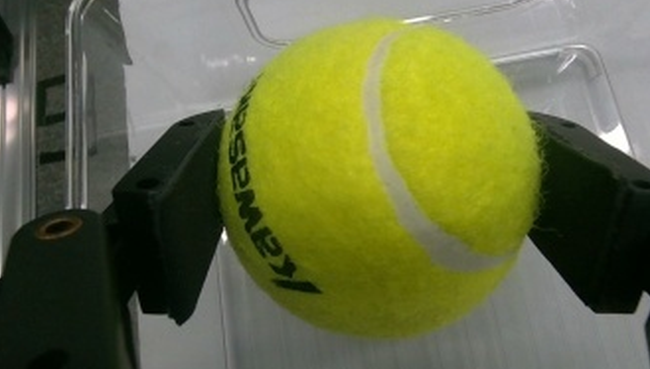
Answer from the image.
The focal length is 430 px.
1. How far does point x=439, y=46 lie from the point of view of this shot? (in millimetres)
64 millimetres.
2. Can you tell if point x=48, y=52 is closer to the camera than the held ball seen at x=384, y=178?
No.
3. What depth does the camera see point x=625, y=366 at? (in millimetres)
128 millimetres.
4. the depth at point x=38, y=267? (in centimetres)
6.6 centimetres.
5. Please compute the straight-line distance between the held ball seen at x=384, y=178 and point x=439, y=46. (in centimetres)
2.4 centimetres.
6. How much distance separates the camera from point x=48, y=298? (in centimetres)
6.0 centimetres.
